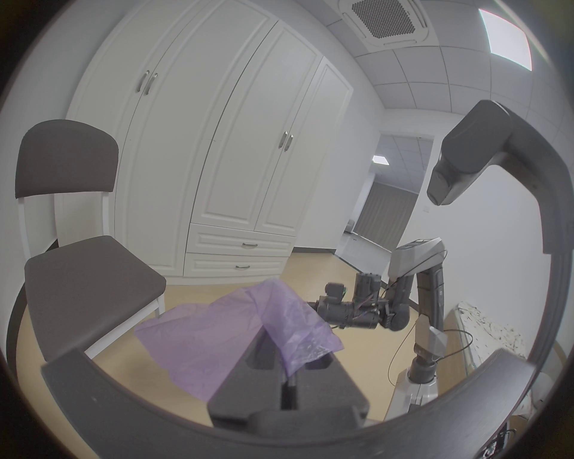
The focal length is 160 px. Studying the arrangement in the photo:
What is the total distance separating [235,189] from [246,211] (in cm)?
15.6

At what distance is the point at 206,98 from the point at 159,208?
1.878ft

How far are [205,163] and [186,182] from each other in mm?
129

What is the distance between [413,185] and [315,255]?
528.3cm

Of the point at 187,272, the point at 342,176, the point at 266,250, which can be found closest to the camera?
the point at 187,272

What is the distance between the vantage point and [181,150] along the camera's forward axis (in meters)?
0.58

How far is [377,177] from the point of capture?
5.83 meters

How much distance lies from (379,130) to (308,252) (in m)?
2.52

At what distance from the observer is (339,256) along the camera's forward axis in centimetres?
277.2

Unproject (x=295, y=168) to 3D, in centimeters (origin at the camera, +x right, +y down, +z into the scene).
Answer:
(6.0, -40.9, 98.9)

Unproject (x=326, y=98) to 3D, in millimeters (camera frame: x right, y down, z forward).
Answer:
(283, -927, 867)

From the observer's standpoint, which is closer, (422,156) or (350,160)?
(350,160)

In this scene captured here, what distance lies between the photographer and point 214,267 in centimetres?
94.3

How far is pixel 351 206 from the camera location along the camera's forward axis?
8.349ft

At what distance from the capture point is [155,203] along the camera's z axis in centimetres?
60.5

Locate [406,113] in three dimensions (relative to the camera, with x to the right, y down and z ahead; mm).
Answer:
(2035, -1999, 1810)

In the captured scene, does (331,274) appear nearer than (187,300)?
No

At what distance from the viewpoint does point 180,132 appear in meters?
0.55

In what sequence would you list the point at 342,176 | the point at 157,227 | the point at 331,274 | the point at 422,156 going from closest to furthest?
the point at 157,227
the point at 331,274
the point at 342,176
the point at 422,156

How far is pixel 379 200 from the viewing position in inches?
236.39

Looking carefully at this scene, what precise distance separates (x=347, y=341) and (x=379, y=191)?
672.2cm

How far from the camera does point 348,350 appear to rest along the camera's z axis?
80.5 cm

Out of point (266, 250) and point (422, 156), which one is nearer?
point (266, 250)
